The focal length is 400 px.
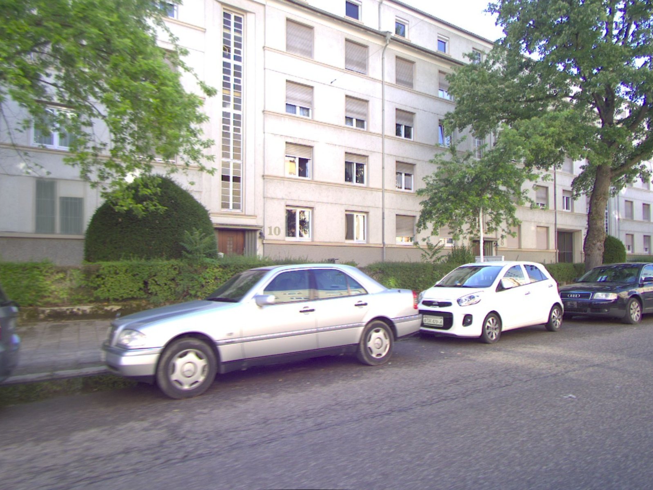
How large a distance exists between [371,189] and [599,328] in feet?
50.5

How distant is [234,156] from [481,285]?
14.2 metres

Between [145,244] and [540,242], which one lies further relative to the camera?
[540,242]

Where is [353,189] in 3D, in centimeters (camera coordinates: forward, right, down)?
(2198, 143, -293)

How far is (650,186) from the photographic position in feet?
138

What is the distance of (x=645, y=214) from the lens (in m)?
41.4

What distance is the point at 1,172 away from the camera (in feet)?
44.9

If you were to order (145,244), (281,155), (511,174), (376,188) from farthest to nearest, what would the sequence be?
(376,188)
(281,155)
(511,174)
(145,244)

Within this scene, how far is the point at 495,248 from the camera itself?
93.3ft

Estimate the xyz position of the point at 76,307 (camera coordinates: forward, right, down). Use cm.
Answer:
(879, -561, 134)

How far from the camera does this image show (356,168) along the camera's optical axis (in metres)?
23.0

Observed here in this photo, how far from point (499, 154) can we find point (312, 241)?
9419mm

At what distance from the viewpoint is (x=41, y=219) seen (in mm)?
14437

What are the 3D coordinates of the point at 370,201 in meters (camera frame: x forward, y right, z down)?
(22.61, 2.44, -2.34)

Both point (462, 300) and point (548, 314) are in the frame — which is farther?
point (548, 314)

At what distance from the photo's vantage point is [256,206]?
1901 centimetres

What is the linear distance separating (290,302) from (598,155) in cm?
1967

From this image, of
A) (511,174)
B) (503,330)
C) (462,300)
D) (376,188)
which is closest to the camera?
(462,300)

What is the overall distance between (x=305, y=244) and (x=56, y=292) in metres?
12.6

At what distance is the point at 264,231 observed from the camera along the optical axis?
19065 millimetres

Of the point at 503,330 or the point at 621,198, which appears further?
the point at 621,198

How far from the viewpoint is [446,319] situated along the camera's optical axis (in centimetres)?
733

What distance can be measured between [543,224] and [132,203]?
101 ft
